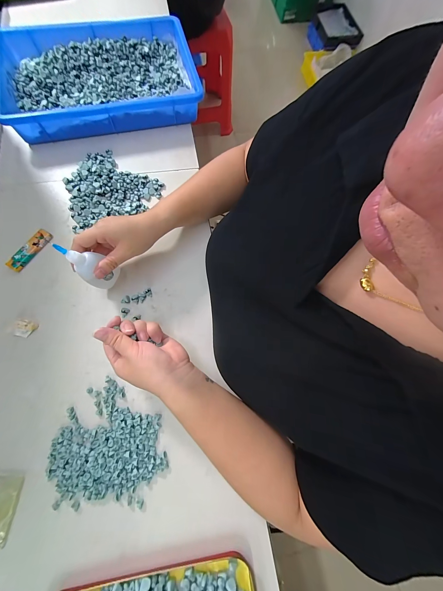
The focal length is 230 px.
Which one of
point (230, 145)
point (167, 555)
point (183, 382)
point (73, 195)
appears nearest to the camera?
point (183, 382)

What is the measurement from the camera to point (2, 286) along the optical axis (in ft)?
1.137

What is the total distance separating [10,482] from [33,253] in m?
0.319

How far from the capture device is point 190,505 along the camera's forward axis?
308 mm

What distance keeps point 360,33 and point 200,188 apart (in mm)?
2545

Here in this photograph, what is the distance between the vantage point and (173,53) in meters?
0.474

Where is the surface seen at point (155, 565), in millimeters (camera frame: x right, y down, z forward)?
(-82, 326, 288)

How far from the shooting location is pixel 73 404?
32.0cm

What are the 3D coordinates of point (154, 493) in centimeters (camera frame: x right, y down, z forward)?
(-8.9, 25.7, 30.5)

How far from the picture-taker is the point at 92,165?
0.409m

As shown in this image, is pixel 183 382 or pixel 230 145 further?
pixel 230 145

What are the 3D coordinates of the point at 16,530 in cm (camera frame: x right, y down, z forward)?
(-25.1, 28.4, 28.0)

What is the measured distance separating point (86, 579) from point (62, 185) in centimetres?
57.2

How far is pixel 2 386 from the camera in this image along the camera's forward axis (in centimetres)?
31.9

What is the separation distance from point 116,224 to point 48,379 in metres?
0.248

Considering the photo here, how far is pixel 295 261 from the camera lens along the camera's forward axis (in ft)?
0.673

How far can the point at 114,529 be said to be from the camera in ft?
0.960

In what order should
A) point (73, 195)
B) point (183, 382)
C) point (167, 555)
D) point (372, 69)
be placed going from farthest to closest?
point (73, 195)
point (167, 555)
point (183, 382)
point (372, 69)

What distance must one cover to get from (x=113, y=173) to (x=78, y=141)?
111 millimetres

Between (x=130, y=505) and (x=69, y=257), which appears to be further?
(x=130, y=505)

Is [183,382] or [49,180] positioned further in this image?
[49,180]

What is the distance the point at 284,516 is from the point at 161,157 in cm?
57.9

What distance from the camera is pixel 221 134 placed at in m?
1.454
